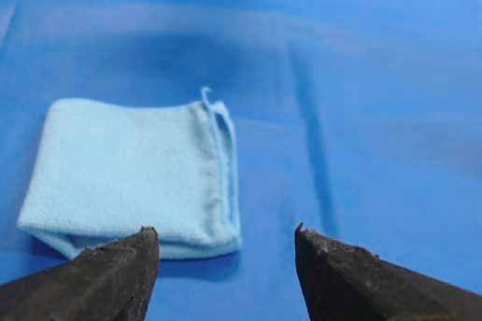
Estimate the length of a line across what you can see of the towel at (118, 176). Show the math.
Physical span: about 14.7 cm
Edges: (30, 181), (237, 171)
Span in the image = sqrt((237 - 30)^2 + (181 - 171)^2) = 207 px
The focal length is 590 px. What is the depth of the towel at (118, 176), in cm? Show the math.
Distance from the camera = focal length * physical span / span in the image = 590 * 14.7 / 207 = 41.9 cm
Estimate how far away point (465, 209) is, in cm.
43.7
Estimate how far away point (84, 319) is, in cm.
10.5
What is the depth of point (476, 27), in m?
0.62
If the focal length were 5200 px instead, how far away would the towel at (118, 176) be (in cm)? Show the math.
Distance from the camera = focal length * physical span / span in the image = 5200 * 14.7 / 207 = 369.3 cm
